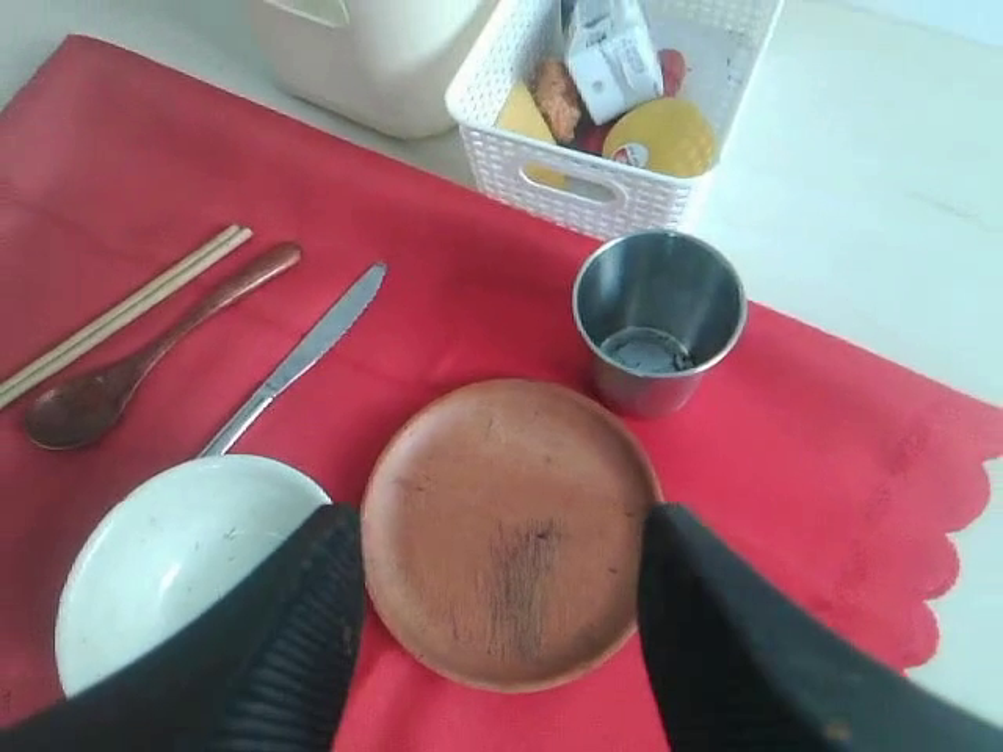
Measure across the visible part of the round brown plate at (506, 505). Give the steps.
True span: about 14.8 cm
Edges: (475, 684), (535, 383)
Apparent span = sqrt((535 - 475)^2 + (684 - 383)^2) = 307 px
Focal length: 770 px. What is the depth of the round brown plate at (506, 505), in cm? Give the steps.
Distance = focal length * true span / apparent span = 770 * 14.8 / 307 = 37.1 cm
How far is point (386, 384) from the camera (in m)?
0.434
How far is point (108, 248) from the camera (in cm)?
48.6
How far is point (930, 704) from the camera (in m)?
0.069
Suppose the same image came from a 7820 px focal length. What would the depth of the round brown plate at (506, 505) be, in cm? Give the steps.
Distance = focal length * true span / apparent span = 7820 * 14.8 / 307 = 377.0 cm
